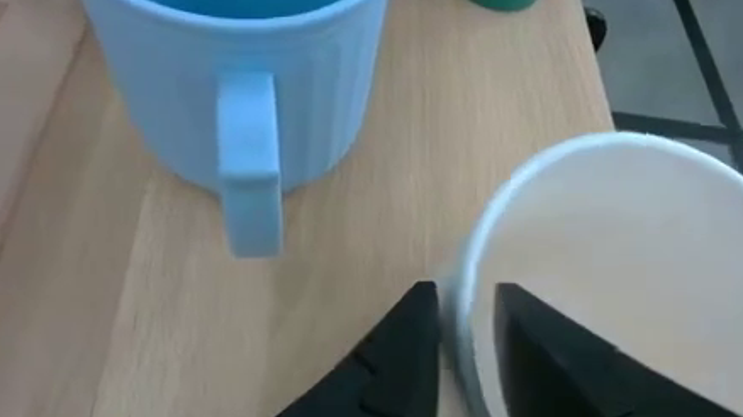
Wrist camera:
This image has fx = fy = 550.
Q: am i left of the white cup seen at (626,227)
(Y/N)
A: Y
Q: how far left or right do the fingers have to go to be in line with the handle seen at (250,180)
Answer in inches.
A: 1.9 in left
